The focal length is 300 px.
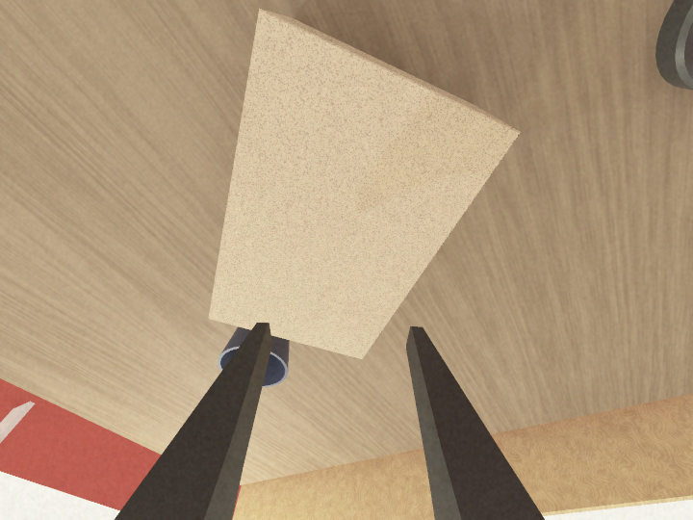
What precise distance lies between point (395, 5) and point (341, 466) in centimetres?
85.0

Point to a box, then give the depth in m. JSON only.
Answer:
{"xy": [341, 188], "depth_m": 0.197}

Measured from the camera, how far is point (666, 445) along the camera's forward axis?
1.588ft

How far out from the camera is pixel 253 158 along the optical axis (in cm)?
18.7

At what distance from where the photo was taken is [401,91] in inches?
6.41

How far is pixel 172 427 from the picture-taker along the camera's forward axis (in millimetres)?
596

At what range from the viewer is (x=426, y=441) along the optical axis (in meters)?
0.12

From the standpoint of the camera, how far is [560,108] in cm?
24.5

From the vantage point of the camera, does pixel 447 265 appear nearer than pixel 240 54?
No

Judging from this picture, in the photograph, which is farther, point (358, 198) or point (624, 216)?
point (624, 216)

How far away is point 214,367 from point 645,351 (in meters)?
0.62

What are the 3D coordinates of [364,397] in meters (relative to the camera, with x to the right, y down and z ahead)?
(0.030, 0.232, 0.511)

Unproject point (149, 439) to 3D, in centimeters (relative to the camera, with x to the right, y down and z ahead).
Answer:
(-41.1, 37.5, 63.2)

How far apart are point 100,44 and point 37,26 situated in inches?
1.72

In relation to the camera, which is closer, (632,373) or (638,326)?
(638,326)

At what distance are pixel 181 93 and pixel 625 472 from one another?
78.9cm

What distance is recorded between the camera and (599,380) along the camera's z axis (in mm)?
464

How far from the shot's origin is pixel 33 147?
27.6 centimetres
